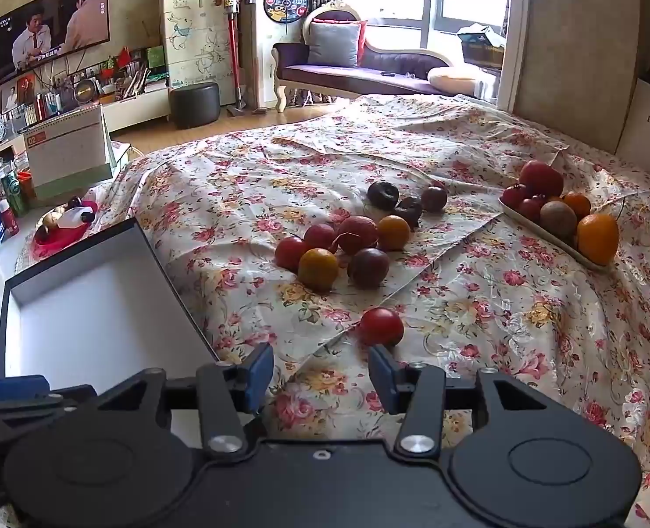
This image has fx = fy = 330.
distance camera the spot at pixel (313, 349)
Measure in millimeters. About 238 mm
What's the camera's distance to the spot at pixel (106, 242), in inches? About 14.0 in
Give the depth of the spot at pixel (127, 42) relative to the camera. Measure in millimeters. About 2066 mm
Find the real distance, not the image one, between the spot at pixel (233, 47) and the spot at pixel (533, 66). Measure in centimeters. About 231.1 cm
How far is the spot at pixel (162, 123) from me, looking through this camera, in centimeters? About 229.5 cm
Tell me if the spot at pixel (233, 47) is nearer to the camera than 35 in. No
